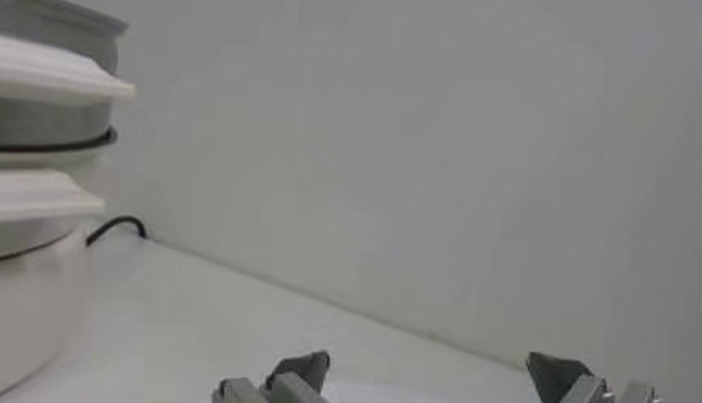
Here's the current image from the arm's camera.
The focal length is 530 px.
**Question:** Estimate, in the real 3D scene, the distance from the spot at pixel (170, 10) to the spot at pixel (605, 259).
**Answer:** 20.2 inches

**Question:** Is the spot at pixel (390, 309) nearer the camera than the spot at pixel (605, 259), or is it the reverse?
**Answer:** The spot at pixel (605, 259)

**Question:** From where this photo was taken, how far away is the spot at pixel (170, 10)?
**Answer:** 23.3 inches

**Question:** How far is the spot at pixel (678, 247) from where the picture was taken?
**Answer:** 17.1 inches

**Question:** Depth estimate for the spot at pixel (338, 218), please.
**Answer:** 21.3 inches

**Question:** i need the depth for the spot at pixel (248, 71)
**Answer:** 22.1 inches

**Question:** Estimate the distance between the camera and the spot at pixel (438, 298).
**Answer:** 20.2 inches

